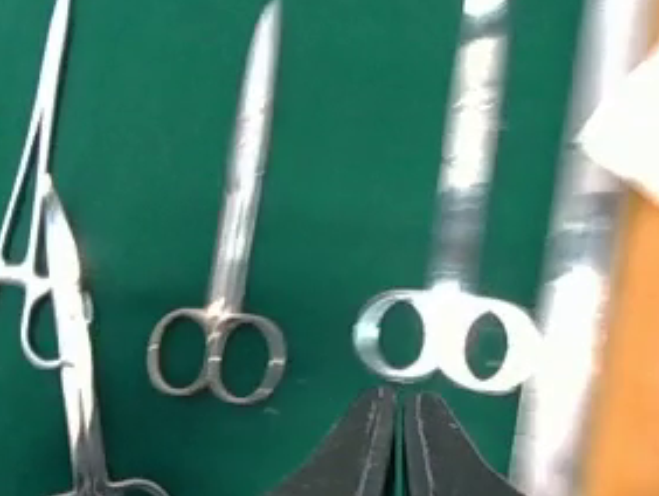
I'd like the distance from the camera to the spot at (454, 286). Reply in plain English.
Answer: The spot at (454, 286) appears at a camera distance of 27.8 centimeters.
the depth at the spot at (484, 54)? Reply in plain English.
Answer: The estimated depth of the spot at (484, 54) from the camera is 29.1 centimeters.
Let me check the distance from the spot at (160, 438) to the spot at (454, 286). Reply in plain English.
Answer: A straight line from the spot at (160, 438) to the spot at (454, 286) would be 10.9 centimeters long.
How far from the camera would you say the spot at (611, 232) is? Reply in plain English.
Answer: From the viewpoint of this photo, the spot at (611, 232) is 25.7 centimeters away.
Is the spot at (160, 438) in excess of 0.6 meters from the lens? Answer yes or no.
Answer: no
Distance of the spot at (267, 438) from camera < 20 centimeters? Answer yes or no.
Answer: no
